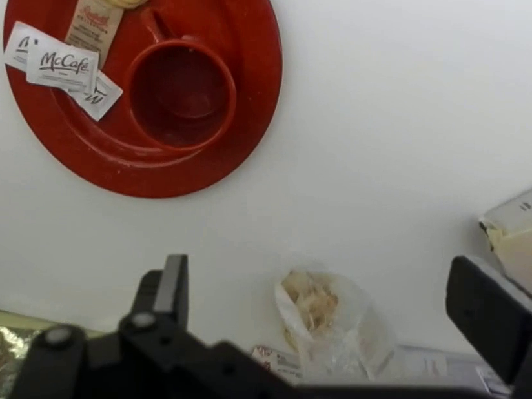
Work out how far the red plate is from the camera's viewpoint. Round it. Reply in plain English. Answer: About 48 centimeters.
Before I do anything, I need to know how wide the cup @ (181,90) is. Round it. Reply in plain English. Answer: Around 9 centimeters across.
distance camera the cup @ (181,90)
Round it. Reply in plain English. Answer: It's roughly 45 centimeters from the lens.
